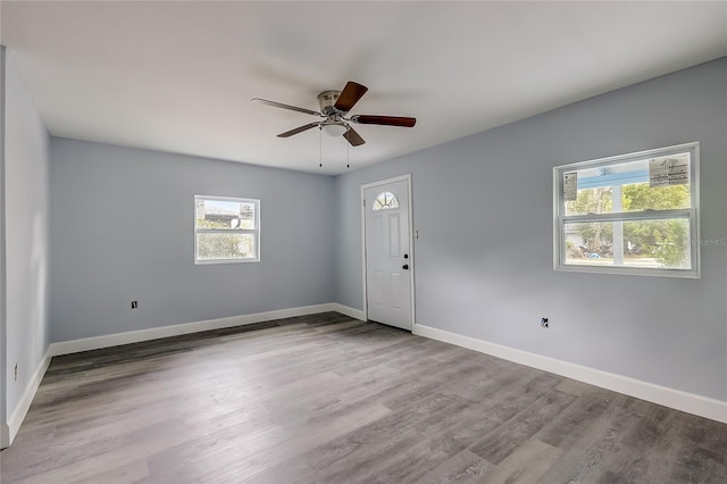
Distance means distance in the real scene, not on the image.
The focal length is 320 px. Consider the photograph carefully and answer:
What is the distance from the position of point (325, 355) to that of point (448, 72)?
3073mm

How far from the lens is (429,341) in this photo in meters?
4.19

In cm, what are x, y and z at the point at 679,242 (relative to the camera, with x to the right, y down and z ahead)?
(245, 0, 250)

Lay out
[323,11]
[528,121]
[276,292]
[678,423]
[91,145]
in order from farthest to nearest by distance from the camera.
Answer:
[276,292] > [91,145] > [528,121] > [678,423] > [323,11]

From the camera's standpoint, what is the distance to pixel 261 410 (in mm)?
2480

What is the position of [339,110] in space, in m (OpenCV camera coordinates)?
(-0.19, -1.04, 2.57)

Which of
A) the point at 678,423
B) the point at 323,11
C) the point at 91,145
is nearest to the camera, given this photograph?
the point at 323,11

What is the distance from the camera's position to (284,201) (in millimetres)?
5508

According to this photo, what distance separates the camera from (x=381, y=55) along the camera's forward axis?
220 cm

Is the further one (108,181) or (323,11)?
(108,181)

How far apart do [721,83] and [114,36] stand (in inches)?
159

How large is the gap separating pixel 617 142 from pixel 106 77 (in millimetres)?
4143

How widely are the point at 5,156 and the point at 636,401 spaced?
4.86 m

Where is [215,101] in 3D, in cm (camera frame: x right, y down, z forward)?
(-131, -124, 285)

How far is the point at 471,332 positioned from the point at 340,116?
2840mm

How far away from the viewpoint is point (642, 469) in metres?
1.83

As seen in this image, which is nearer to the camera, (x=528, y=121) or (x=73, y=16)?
(x=73, y=16)

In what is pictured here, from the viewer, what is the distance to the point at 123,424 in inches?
90.7

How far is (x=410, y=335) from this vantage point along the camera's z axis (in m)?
4.48

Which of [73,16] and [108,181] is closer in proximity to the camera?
[73,16]

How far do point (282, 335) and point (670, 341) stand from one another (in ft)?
13.3

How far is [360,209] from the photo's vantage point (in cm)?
548

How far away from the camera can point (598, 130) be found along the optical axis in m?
2.86
